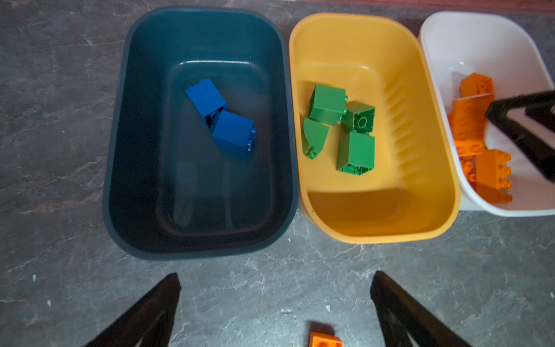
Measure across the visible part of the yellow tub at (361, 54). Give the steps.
Actual size ≈ 24.6 cm
Opposite edges: (365, 15), (384, 242)
Apparent size = √((384 − 365)² + (242 − 15)²) = 228 px
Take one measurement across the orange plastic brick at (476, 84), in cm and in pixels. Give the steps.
Actual size ≈ 3.0 cm
Opposite edges: (475, 73), (477, 94)
Apparent size = √((477 − 475)² + (94 − 73)²) = 21 px
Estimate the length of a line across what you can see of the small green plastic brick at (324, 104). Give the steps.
Actual size ≈ 4.5 cm
Opposite edges: (310, 101), (346, 109)
Apparent size = √((346 − 310)² + (109 − 101)²) = 37 px
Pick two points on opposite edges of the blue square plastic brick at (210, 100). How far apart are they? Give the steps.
Actual size ≈ 3.1 cm
Opposite edges: (197, 109), (221, 94)
Apparent size = √((221 − 197)² + (109 − 94)²) = 28 px
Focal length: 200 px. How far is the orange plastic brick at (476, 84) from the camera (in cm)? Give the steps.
Distance = focal length × actual size / apparent size = 200 × 3.0 / 21 = 28.6 cm
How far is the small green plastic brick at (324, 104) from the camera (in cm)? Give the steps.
Distance = focal length × actual size / apparent size = 200 × 4.5 / 37 = 24.3 cm
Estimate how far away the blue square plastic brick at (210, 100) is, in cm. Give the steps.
Distance = focal length × actual size / apparent size = 200 × 3.1 / 28 = 22.1 cm
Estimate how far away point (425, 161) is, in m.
0.227
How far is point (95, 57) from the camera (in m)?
0.262
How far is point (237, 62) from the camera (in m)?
0.271
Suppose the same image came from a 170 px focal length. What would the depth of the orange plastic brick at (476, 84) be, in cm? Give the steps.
Distance = focal length × actual size / apparent size = 170 × 3.0 / 21 = 24.3 cm
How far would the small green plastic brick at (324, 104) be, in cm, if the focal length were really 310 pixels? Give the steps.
Distance = focal length × actual size / apparent size = 310 × 4.5 / 37 = 37.7 cm
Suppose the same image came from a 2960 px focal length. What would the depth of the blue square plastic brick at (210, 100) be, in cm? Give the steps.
Distance = focal length × actual size / apparent size = 2960 × 3.1 / 28 = 327.7 cm
